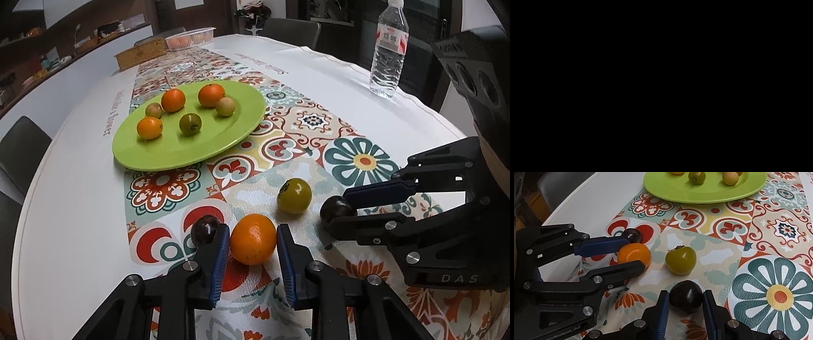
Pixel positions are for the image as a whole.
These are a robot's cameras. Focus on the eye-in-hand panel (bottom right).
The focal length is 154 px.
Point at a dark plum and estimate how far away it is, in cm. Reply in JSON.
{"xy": [686, 296], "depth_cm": 11.3}
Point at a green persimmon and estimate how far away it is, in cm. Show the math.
Location: (681, 259)
Endpoints: (665, 260), (696, 260)
Span in pixels = 696 - 665 = 31 px
Physical span ≈ 2.9 cm
Depth = focal length * physical span / span in pixels = 154 * 2.9 / 31 = 14.4 cm
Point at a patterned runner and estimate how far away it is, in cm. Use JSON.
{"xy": [773, 236], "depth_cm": 16.2}
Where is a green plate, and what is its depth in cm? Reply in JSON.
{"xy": [748, 191], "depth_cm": 18.4}
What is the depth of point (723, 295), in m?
0.133
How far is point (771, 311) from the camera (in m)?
0.115
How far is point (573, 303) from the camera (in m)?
0.080
